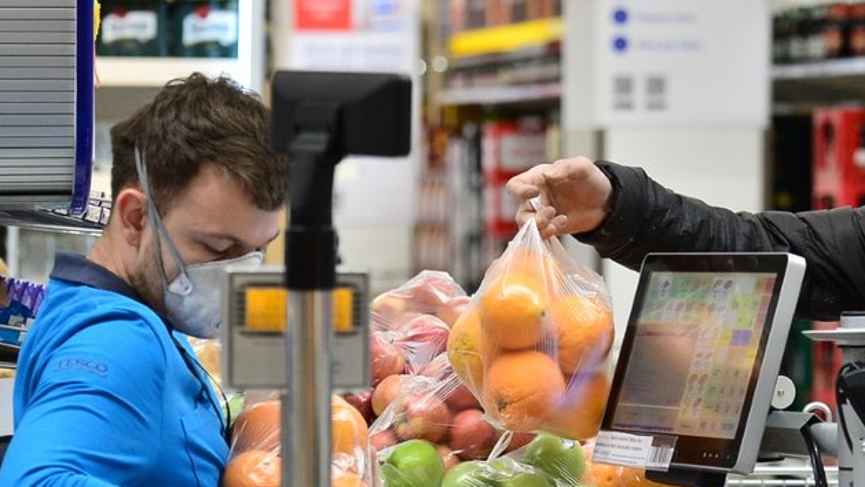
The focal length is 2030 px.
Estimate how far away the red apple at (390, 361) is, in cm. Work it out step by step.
Opposite edges: (376, 332), (376, 384)
Actual size ~ 8.5 cm
Size in pixels = 384 - 332 = 52 px
Distance from the camera = focal length * actual size / size in pixels = 2030 * 8.5 / 52 = 331.8 cm
